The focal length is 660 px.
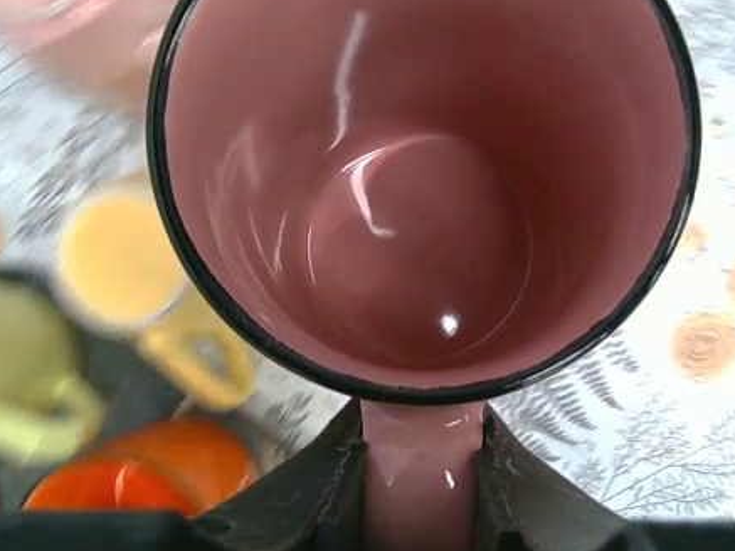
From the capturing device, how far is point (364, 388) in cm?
9.2

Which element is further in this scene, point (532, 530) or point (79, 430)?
point (79, 430)

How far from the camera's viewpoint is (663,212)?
9.9 cm

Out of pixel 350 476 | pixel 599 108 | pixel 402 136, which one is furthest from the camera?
pixel 402 136

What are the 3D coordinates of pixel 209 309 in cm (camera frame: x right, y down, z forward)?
(-6.5, 1.5, 27.8)

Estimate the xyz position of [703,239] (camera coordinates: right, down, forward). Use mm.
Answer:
(175, -19, 329)

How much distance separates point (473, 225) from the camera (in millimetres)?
157

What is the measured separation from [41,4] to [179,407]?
20.3 cm

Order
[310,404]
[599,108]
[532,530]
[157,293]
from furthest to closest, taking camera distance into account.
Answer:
[310,404] > [157,293] > [599,108] > [532,530]

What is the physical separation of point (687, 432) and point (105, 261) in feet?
0.97

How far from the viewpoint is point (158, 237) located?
0.26m

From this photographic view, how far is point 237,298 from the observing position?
3.76 inches

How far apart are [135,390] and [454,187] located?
0.27 meters

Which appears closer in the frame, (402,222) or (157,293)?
(402,222)

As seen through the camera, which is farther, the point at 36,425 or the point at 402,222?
the point at 36,425

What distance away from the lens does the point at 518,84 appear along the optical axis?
0.13 metres

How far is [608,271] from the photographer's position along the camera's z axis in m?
0.11

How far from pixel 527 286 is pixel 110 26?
19.3cm

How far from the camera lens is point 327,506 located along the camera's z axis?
0.262 feet

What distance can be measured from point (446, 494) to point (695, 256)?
27.8 centimetres

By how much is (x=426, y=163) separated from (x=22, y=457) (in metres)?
0.21

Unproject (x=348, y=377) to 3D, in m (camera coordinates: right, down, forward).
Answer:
(-0.003, 0.015, 0.093)

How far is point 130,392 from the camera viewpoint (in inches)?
14.40
